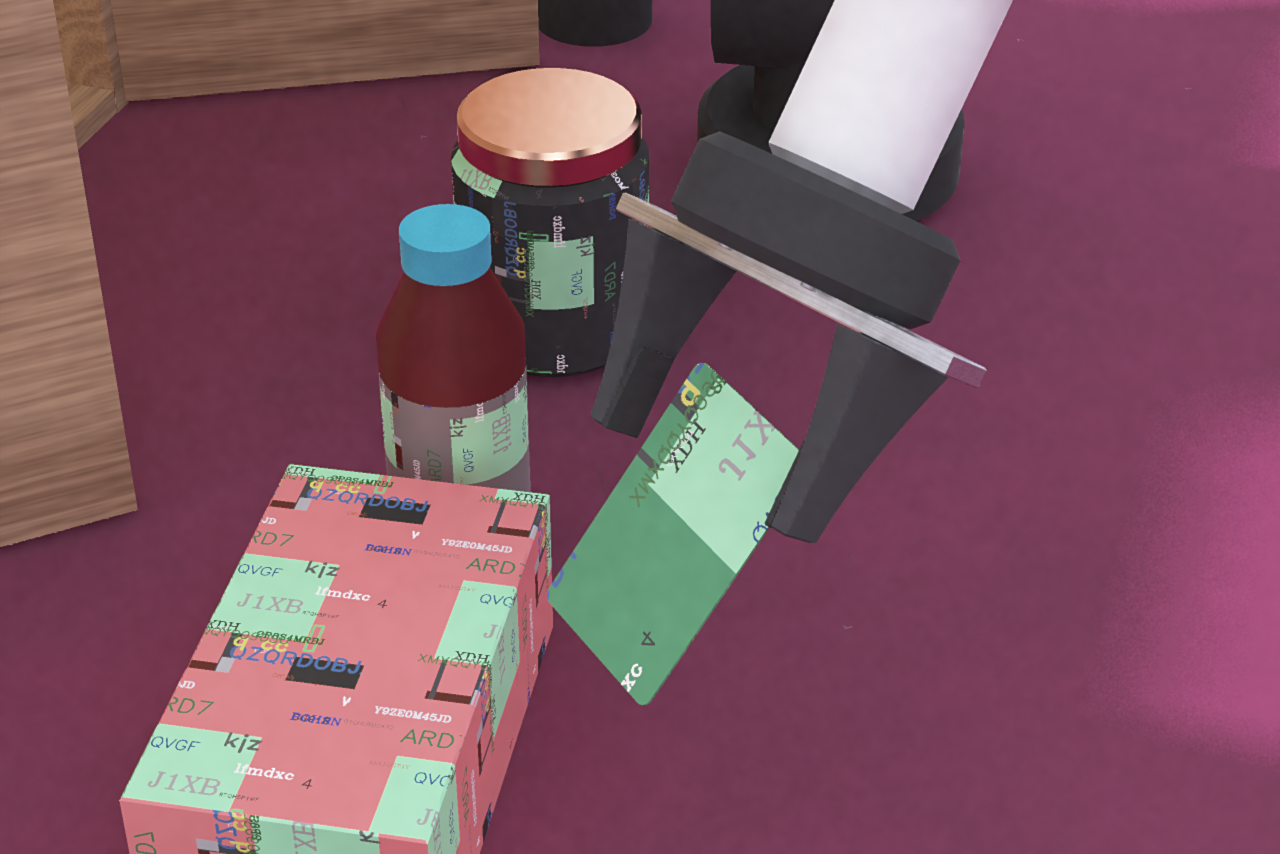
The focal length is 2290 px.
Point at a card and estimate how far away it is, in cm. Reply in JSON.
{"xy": [673, 532], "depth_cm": 65.1}
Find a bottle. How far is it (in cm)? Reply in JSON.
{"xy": [453, 359], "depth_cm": 75.8}
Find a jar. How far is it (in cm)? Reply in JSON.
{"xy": [554, 203], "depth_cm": 86.5}
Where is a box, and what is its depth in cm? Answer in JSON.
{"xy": [355, 675], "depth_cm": 69.2}
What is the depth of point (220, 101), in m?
1.10
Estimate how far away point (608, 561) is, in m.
0.66
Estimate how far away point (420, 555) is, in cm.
73.8
